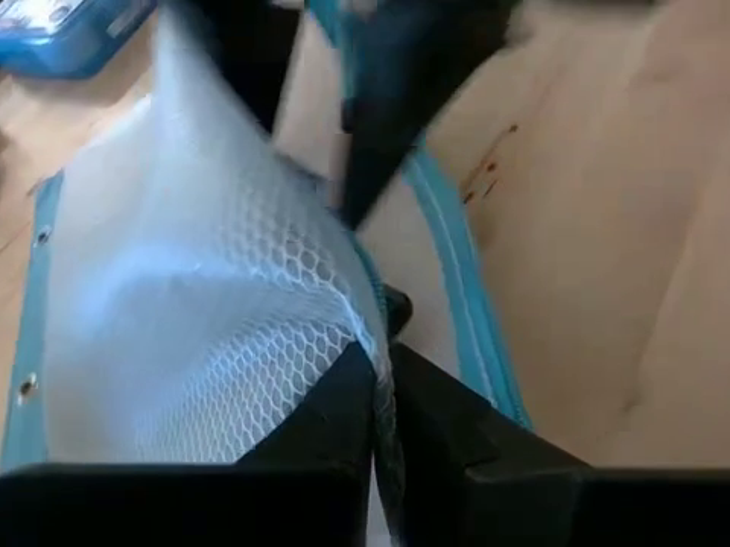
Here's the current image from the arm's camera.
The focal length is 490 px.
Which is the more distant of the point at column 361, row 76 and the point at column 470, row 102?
point at column 470, row 102
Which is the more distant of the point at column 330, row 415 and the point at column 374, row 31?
point at column 374, row 31
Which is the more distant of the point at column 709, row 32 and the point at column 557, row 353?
point at column 709, row 32
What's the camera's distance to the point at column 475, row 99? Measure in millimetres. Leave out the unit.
282
